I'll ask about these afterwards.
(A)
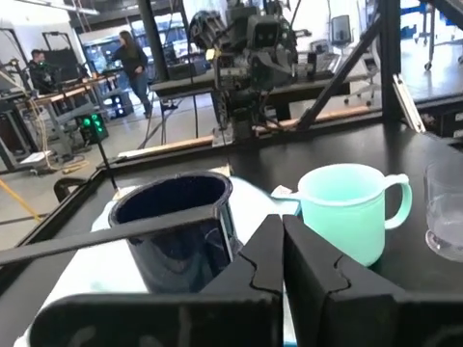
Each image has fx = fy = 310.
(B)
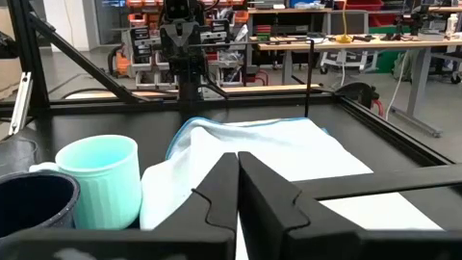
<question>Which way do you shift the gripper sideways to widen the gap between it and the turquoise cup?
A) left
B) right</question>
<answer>B) right</answer>
